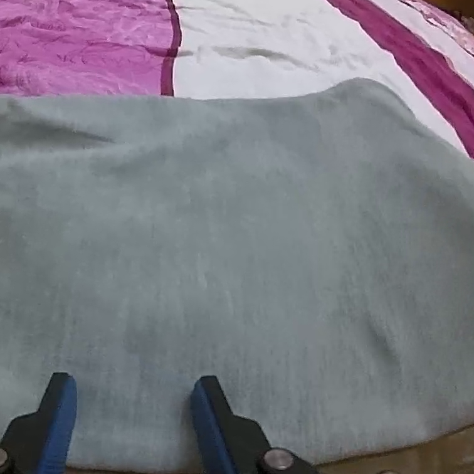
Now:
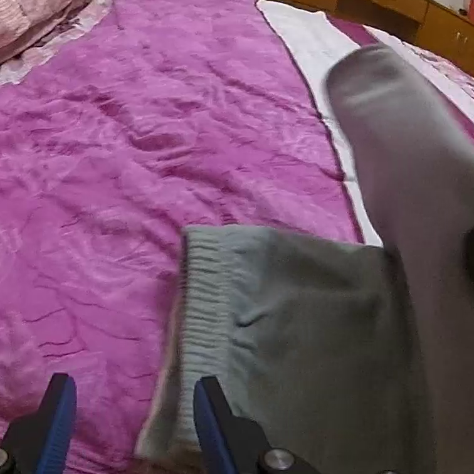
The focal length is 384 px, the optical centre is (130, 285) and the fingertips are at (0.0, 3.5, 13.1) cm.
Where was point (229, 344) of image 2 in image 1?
out of view
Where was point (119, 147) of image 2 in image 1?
out of view
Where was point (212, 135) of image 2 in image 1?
[7, 38]
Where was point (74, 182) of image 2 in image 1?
out of view
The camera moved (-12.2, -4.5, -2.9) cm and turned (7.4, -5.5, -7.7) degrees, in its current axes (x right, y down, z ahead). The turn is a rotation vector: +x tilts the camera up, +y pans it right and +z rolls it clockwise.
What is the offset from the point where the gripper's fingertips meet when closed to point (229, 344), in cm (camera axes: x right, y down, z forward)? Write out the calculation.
Same point in image 1: out of view, so can't triangulate
Depth ≈ 17.2 cm
Right of the camera ≈ 4.6 cm
Down from the camera ≈ 2.7 cm
Offset = (right, down, depth) - fingertips = (4.6, 2.7, 17.2) - (0.0, 3.5, 13.1) = (4.6, -0.8, 4.1) cm
Between the fingers? no
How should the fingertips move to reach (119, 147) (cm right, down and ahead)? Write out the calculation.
Same point in image 1: out of view, so can't triangulate
Depth ≈ 33.0 cm
Right of the camera ≈ -1.0 cm
Down from the camera ≈ -12.5 cm
Offset = (right, down, depth) - fingertips = (-1.0, -12.5, 33.0) - (0.0, 3.5, 13.1) = (-1.0, -16.0, 19.9) cm
Between the fingers? no
